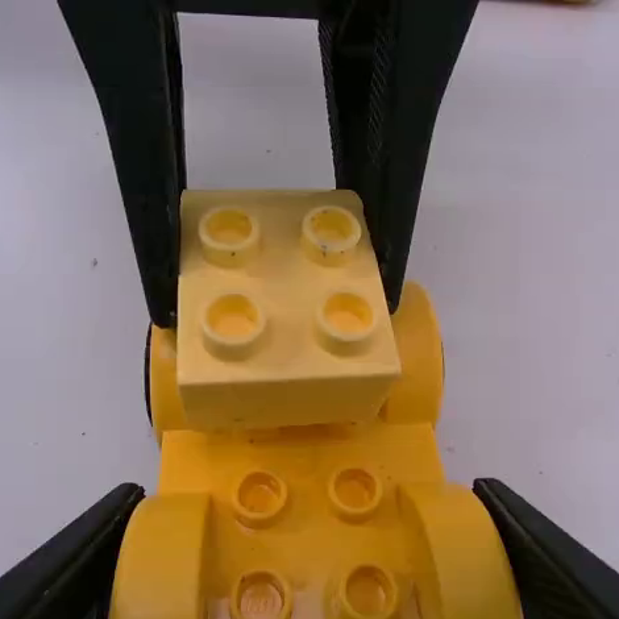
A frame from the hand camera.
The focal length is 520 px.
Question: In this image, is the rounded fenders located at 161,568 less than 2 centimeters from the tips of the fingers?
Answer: no

